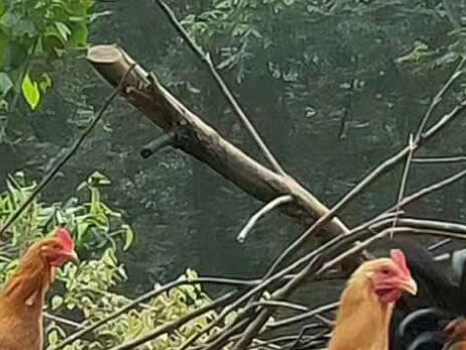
point-to-point distance the wooden stick @ (x=209, y=142)–the spot at (x=456, y=328) (meters):
0.72
distant one of the wooden stick @ (x=209, y=142), the spot at (x=82, y=292):
spot at (x=82, y=292)
the spot at (x=456, y=328) distance to camera (meters):
3.27
